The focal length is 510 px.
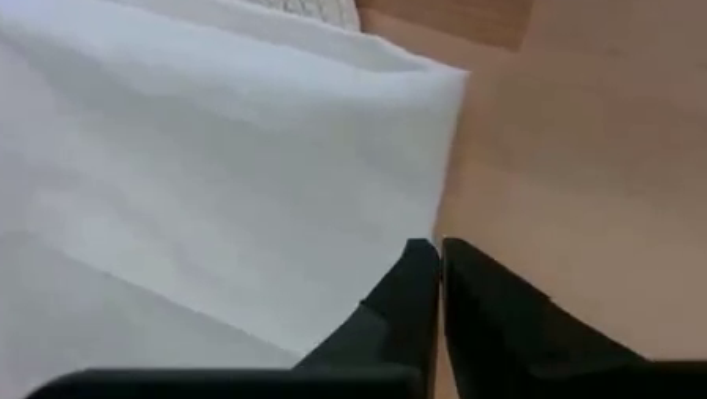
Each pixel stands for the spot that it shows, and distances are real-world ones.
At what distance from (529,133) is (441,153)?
0.083 ft

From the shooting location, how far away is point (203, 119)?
0.596 feet

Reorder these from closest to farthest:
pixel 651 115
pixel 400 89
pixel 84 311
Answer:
pixel 651 115 → pixel 400 89 → pixel 84 311

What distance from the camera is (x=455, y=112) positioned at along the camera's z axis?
0.137 m

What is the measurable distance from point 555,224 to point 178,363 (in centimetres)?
19.2

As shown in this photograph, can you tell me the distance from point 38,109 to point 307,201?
129 millimetres

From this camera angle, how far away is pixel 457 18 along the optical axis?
0.129m

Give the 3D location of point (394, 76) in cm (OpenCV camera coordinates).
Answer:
(1.2, -3.4, 14.1)

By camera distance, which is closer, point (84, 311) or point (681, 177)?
point (681, 177)

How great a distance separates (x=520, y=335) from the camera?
0.064m

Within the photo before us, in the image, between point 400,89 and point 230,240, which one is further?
point 230,240

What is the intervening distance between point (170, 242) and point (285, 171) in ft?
0.243

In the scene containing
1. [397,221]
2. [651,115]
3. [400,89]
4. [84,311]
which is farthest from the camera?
[84,311]

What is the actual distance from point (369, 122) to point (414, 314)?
8.7cm

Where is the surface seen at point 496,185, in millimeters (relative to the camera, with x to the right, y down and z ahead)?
(40, -4, 141)

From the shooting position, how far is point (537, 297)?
0.249 ft

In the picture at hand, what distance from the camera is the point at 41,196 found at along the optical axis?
0.248 meters

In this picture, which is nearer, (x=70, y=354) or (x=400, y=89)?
(x=400, y=89)

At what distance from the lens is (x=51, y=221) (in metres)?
0.254

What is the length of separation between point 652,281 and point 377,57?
9.7 centimetres

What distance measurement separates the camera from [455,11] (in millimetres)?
129

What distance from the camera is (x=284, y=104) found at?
0.528 ft

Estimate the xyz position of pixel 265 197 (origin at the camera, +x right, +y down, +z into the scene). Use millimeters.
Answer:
(-31, -1, 185)
